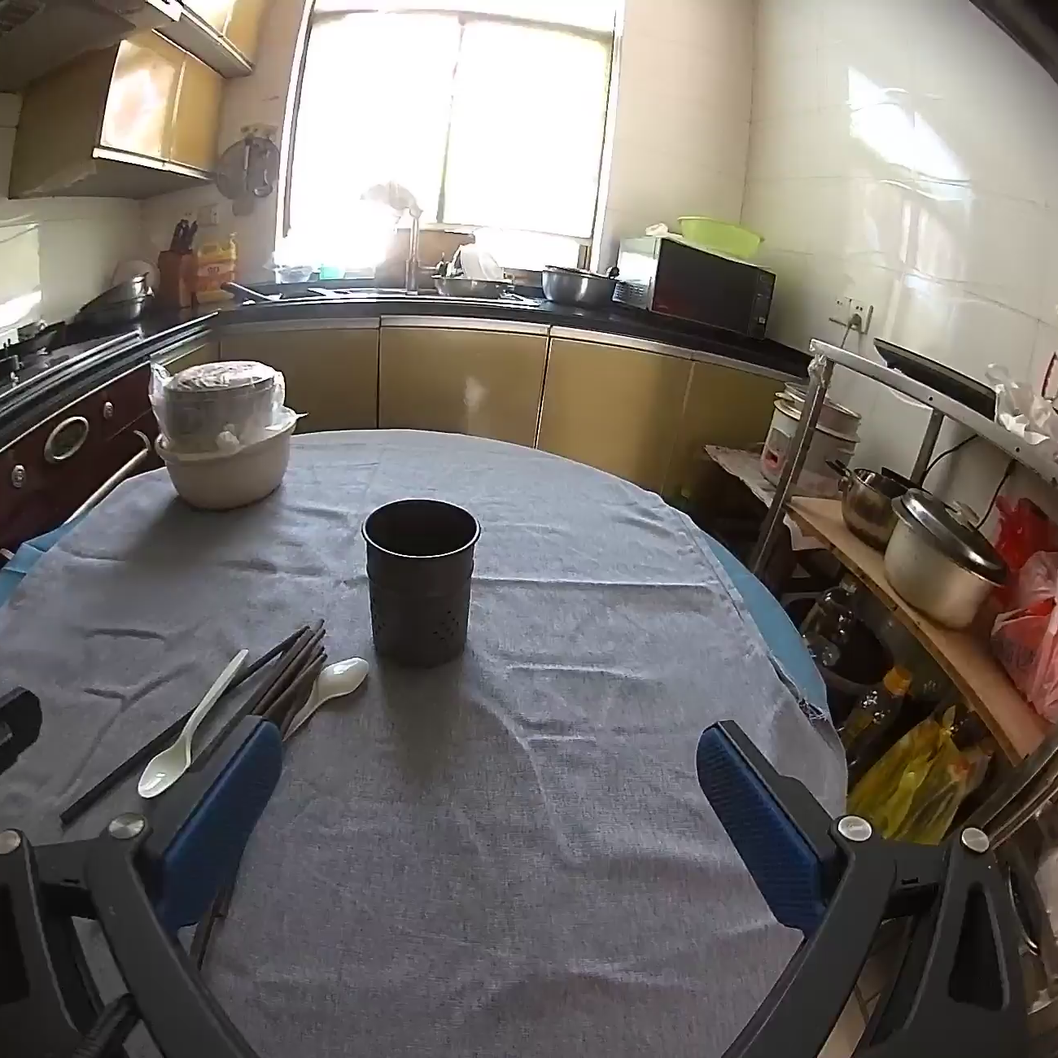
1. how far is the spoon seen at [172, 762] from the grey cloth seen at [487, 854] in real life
8.3 inches
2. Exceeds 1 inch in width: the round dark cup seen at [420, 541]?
yes
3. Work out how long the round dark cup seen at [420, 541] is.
4.9 inches
